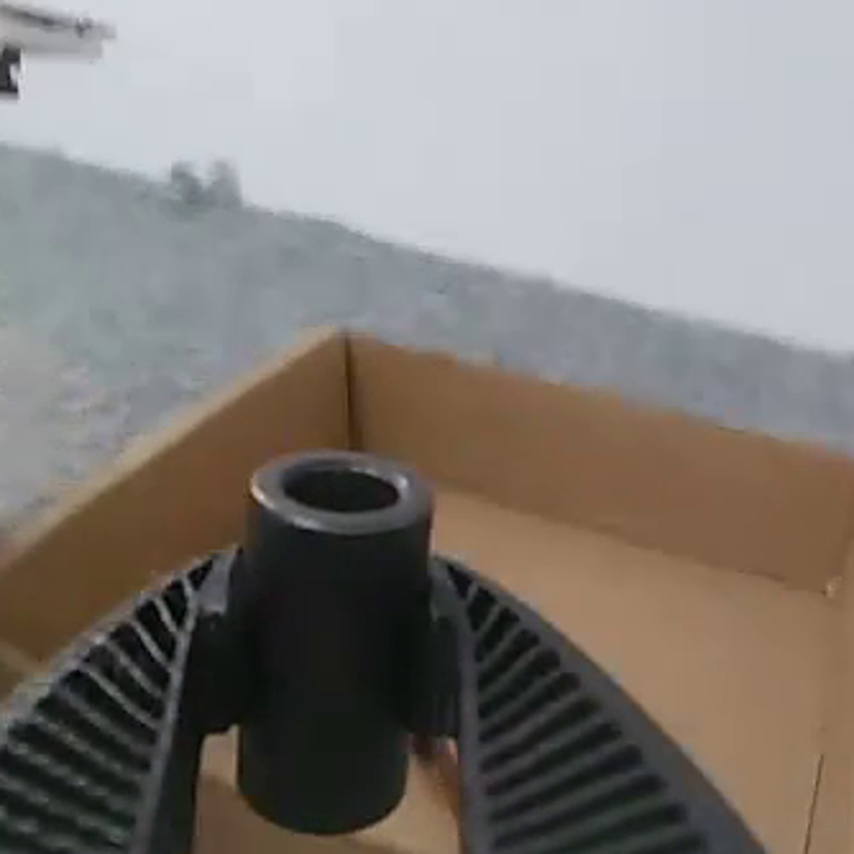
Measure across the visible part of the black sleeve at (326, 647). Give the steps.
True size ≈ 3.9 cm
Edges: (324, 835), (329, 451)
Size in pixels = sqrt((329 - 324)^2 + (835 - 451)^2) = 384 px
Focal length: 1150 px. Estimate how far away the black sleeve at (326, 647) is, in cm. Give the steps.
Depth = focal length * true size / size in pixels = 1150 * 3.9 / 384 = 11.7 cm
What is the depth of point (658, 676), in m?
0.252
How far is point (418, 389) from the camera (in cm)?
31.2
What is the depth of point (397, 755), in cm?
11.9
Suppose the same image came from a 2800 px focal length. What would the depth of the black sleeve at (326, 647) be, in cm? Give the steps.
Depth = focal length * true size / size in pixels = 2800 * 3.9 / 384 = 28.4 cm
